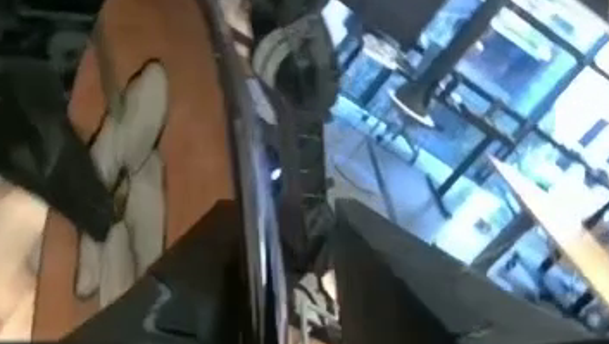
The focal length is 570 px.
How far off is the white flower motif seen at (116, 260) from the hand's fingertips? Reply in plain English.
8.6 cm, roughly.
